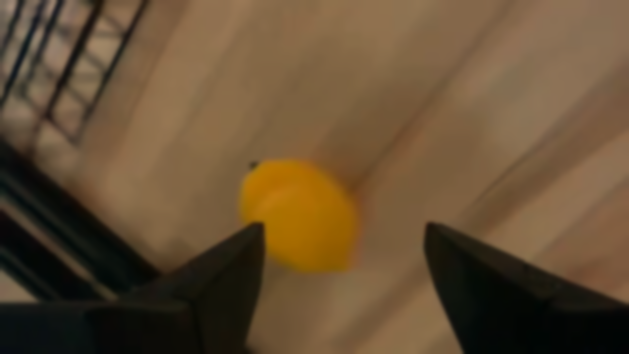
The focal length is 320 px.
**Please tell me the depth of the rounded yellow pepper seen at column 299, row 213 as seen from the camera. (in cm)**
15.8 centimeters.

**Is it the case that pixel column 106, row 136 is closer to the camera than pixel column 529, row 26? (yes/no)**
No.

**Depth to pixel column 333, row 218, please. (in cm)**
16.1 centimeters.

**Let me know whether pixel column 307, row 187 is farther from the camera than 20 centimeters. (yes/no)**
No.

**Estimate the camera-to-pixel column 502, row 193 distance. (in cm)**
17.0 centimeters.

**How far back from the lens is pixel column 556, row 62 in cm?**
15.3 centimeters.

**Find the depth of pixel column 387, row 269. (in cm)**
19.2 centimeters.

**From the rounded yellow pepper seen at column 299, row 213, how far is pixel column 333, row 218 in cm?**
1.8 centimeters.

